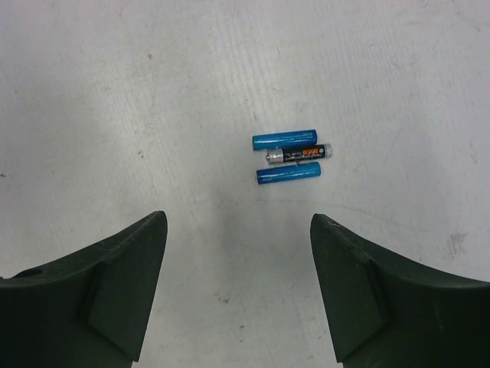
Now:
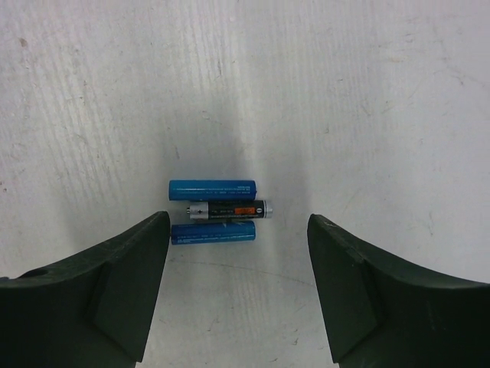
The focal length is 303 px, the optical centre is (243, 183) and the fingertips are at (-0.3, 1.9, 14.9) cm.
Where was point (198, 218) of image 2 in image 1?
[276, 161]
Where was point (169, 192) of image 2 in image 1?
[253, 144]
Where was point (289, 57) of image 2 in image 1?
[329, 34]
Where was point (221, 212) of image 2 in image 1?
[293, 155]
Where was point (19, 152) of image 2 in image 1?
[150, 129]
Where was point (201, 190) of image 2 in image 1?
[276, 140]
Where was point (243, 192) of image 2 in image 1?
[307, 137]
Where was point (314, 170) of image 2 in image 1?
[361, 117]
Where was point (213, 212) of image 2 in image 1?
[286, 155]
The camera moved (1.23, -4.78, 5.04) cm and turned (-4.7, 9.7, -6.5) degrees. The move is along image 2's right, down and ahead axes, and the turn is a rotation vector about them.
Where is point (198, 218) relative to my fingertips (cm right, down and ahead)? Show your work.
Same point in image 1: (276, 161)
Lens distortion: small
Without the rotation = (276, 161) rotated by (4.7, -9.7, 6.5) degrees = (228, 137)
Parallax in y = 137 - 218 = -81 px
Pixels from centre = 137 - 183 = -46 px
Depth = (focal length × move down - pixels from centre × move ahead) / parallax = (303 × (-4.78) - (-46) × 5.04) / (-81) = (-1448.34 - (-231.84)) / (-81) = -1216.5 / (-81) = 15.0 cm
Right of the camera = (x - centre x) × depth / focal length = (198 - 243) × 15.0 / 303 = -2.2 cm
Down from the camera = (y - centre y) × depth / focal length = (218 - 183) × 15.0 / 303 = 1.7 cm
From the fingertips = (right, down, depth) - fingertips = (-2.2, 1.7, 15.0) - (-0.3, 1.9, 14.9) = (-1.9, -0.2, 0.1) cm
Between the fingers? yes
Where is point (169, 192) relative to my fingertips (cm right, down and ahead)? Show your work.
Same point in image 1: (253, 144)
Lens distortion: small
Without the rotation = (253, 144) rotated by (4.7, -9.7, 6.5) degrees = (207, 116)
Parallax in y = 116 - 192 = -76 px
Pixels from centre = 116 - 183 = -67 px
Depth = (focal length × move down - pixels from centre × move ahead) / parallax = (303 × (-4.78) - (-67) × 5.04) / (-76) = (-1448.34 - (-337.68)) / (-76) = -1110.66 / (-76) = 14.6 cm
Right of the camera = (x - centre x) × depth / focal length = (169 - 243) × 14.6 / 303 = -3.6 cm
Down from the camera = (y - centre y) × depth / focal length = (192 - 183) × 14.6 / 303 = 0.4 cm
From the fingertips = (right, down, depth) - fingertips = (-3.6, 0.4, 14.6) - (-0.3, 1.9, 14.9) = (-3.3, -1.5, -0.3) cm
Between the fingers? maybe
